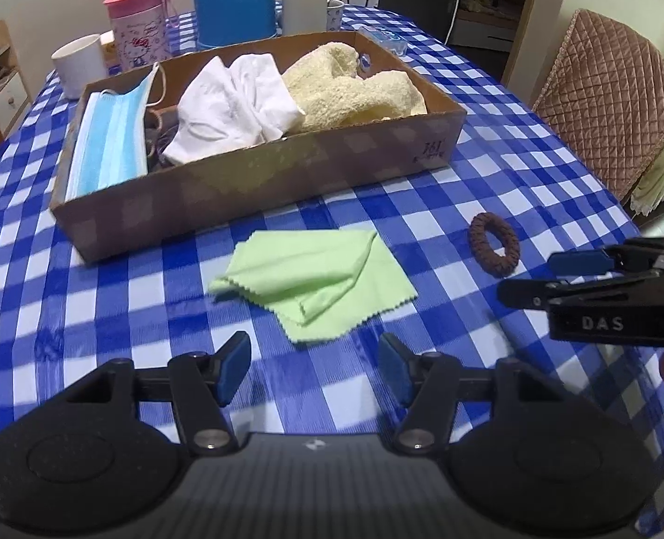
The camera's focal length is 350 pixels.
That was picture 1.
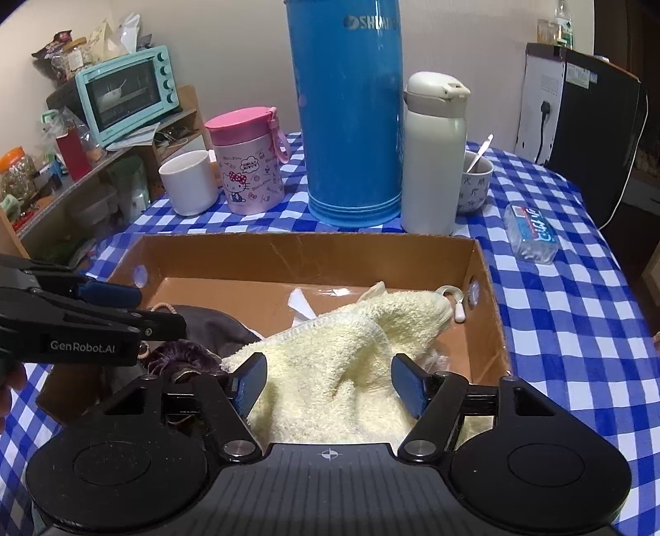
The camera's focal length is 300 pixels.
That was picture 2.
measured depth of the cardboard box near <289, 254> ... 0.280 m
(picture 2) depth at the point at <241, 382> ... 0.097 m
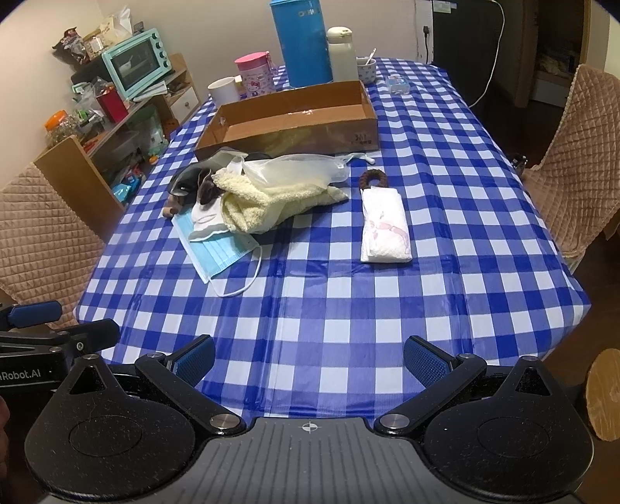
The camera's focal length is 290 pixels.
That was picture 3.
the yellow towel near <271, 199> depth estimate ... 0.329 m
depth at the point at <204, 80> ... 1.296 m
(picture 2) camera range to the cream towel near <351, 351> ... 0.159 m
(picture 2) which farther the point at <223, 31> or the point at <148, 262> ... the point at <223, 31>
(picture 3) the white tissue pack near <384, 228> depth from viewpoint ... 0.352 m
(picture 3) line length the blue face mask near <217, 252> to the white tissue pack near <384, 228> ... 0.232 m
